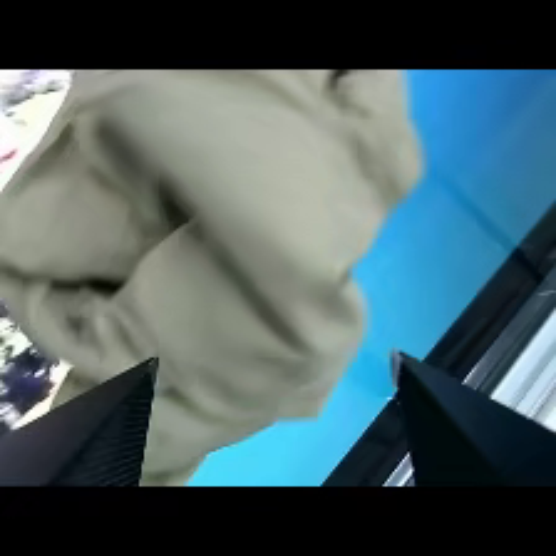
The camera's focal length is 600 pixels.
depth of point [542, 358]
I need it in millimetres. 456 millimetres.
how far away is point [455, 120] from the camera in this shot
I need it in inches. 18.5 inches.
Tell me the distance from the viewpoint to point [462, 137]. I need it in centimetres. 46.9 centimetres.
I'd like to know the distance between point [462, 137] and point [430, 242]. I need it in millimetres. 91 millimetres.
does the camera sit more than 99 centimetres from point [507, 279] No.
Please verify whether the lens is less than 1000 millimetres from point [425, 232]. Yes.
